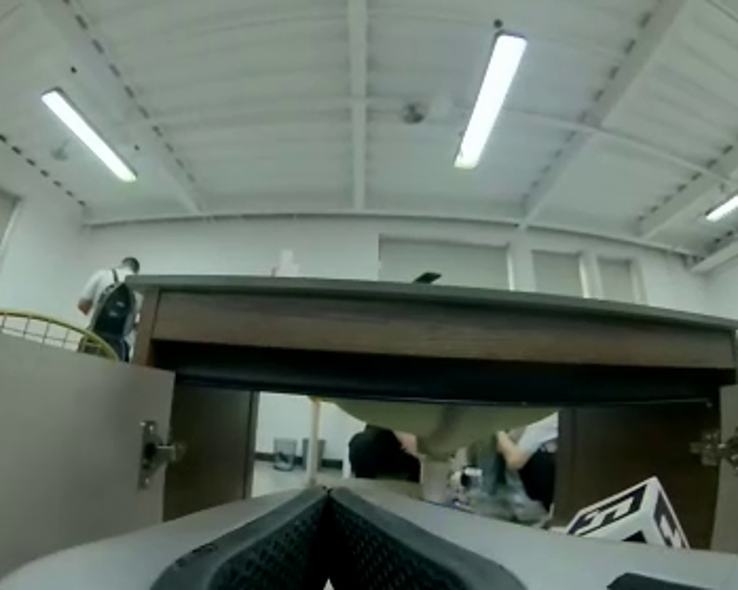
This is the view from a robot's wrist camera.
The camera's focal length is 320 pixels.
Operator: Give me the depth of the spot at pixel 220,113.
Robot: 7.7 feet
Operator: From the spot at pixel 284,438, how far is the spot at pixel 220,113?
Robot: 9.7 feet
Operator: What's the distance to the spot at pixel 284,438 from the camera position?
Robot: 8.8 feet
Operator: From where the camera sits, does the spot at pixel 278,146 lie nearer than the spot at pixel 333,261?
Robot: Yes
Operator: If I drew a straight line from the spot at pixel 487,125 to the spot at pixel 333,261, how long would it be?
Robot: 6.4 feet
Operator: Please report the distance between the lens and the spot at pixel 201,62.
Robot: 6.1 feet
